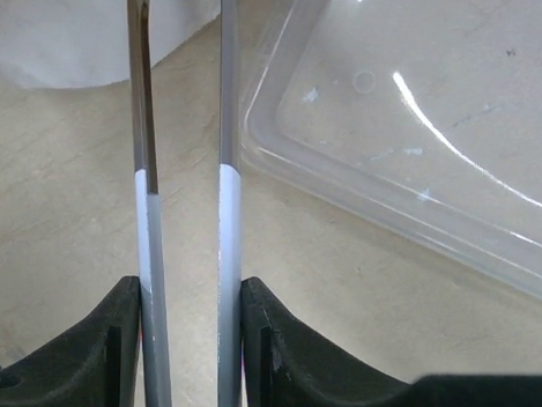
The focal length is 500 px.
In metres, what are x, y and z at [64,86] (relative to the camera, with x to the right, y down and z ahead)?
(-0.108, -0.061, 0.251)

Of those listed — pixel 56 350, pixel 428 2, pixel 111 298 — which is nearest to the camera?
pixel 56 350

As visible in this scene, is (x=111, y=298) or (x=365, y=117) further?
(x=365, y=117)

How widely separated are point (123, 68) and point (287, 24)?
0.084 meters

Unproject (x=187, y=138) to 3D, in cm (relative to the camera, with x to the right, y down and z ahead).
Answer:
(-4.3, -3.3, 25.1)

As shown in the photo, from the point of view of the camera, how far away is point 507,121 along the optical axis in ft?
0.805

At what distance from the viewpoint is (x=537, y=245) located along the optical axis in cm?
24.8

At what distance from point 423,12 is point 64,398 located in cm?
23.6

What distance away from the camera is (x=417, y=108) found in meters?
0.246

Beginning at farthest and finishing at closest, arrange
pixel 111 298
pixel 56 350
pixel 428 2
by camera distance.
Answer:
1. pixel 428 2
2. pixel 111 298
3. pixel 56 350

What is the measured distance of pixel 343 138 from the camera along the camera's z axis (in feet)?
0.815

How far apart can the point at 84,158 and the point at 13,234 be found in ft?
0.195

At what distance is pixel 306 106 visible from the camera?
248 millimetres

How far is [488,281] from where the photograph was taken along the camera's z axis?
0.249 metres

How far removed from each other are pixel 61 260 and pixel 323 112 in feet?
0.512

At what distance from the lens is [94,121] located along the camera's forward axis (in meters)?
0.253

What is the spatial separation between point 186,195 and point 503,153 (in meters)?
0.149

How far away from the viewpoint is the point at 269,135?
0.819 feet

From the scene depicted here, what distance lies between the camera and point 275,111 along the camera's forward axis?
24.9 centimetres

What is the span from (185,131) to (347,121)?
0.258ft

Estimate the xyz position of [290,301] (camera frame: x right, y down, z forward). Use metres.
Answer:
(0.009, 0.049, 0.254)

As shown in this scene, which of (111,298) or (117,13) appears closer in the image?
(111,298)

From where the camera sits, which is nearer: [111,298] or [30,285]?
[111,298]
